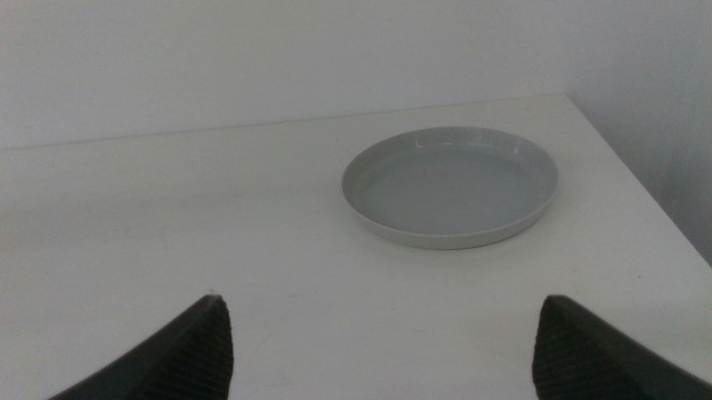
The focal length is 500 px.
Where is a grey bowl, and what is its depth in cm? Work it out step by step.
Location: (451, 183)
Opposite edges: (342, 188), (555, 188)
Span in the image = 555 - 342 = 213 px
Actual span ≈ 17.7 cm
Distance = focal length * actual span / span in the image = 500 * 17.7 / 213 = 41.5 cm
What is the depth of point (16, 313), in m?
0.372
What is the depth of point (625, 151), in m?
0.639
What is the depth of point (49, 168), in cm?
56.9
